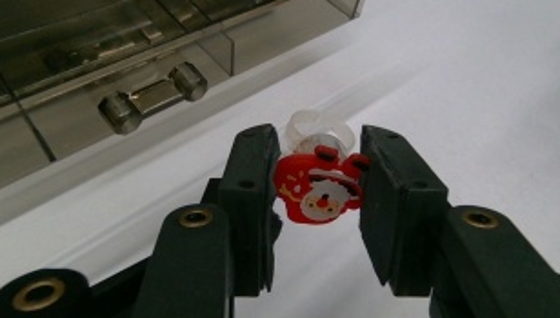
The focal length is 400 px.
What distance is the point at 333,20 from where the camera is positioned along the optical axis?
181 millimetres

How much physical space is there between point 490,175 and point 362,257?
0.079 metres

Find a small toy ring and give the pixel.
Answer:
(319, 186)

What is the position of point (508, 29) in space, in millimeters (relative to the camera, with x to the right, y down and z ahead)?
(154, -87, 260)

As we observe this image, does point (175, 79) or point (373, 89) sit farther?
point (373, 89)

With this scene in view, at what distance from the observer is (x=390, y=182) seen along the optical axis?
0.261 feet

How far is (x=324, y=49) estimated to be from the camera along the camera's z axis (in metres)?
0.229

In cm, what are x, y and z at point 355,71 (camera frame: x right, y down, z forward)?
(4.2, -4.9, 22.0)

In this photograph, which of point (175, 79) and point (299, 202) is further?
point (175, 79)

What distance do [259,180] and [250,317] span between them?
0.250 feet

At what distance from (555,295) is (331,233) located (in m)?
0.107

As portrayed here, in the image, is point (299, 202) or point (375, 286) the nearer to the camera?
point (299, 202)

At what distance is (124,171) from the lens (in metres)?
0.168

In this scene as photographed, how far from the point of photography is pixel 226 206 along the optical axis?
0.076 m

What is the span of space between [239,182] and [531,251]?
52 mm

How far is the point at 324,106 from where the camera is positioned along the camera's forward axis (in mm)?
201

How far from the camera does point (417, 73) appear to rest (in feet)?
0.734

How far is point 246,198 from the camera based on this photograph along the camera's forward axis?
7.6 cm
